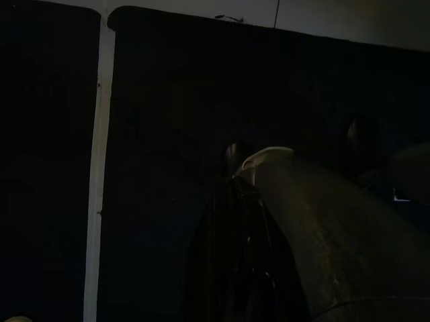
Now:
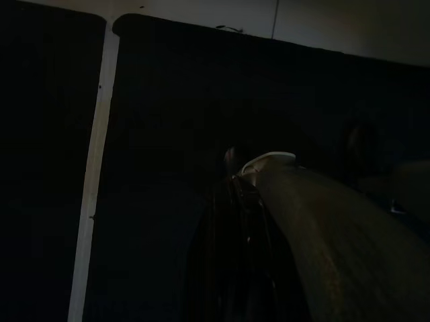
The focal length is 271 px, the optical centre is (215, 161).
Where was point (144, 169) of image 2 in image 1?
[146, 166]
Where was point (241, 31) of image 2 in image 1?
[241, 20]
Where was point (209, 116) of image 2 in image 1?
[210, 111]
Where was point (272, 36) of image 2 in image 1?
[274, 25]
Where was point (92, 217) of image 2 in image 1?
[99, 213]
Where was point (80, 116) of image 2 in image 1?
[81, 115]
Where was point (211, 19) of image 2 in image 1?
[210, 9]
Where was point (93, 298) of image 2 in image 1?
[104, 287]
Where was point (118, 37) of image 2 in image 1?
[114, 32]
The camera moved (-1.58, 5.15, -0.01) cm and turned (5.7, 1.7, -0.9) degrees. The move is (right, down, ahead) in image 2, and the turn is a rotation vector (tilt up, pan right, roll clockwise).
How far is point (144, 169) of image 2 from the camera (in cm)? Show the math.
In image 1: (146, 166)
Lens distortion: small
Corrected for the turn = (146, 166) rotated by (-5.7, -1.7, 0.9) degrees = (137, 192)
Parallax in y = 192 - 169 = 23 px
Pixels from centre = 192 - 161 = 31 px
Depth = (focal length × move down - pixels from centre × move ahead) / parallax = (271 × 5.15 - 31 × (-0.01)) / 23 = (1395.65 - (-0.31)) / 23 = 1395.96 / 23 = 60.7 cm
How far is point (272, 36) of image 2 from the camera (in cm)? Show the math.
In image 1: (274, 25)
Lens distortion: small
Corrected for the turn = (274, 25) rotated by (-5.7, -1.7, 0.9) degrees = (265, 59)
Parallax in y = 59 - 36 = 23 px
Pixels from centre = 59 - 161 = -102 px
Depth = (focal length × move down - pixels from centre × move ahead) / parallax = (271 × 5.15 - (-102) × (-0.01)) / 23 = (1395.65 - 1.02) / 23 = 1394.63 / 23 = 60.6 cm
